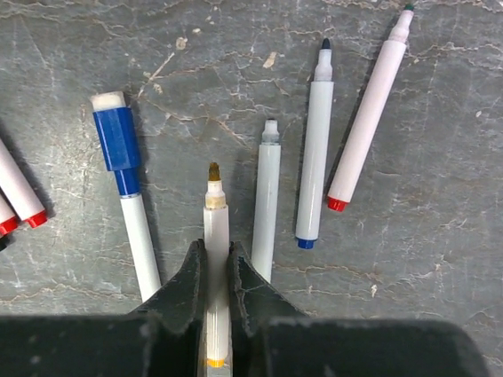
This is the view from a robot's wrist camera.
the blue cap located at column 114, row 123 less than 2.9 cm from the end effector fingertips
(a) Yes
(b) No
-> (b) No
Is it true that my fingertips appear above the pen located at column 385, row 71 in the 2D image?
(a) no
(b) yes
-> (a) no
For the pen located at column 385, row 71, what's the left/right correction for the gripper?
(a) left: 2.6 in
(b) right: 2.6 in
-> (b) right: 2.6 in
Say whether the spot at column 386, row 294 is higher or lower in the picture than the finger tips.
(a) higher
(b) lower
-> (b) lower
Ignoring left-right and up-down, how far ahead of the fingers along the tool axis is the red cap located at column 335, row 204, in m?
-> 0.017 m
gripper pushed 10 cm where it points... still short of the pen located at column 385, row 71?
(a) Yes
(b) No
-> (b) No
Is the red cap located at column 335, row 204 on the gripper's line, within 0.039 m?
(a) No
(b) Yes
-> (a) No
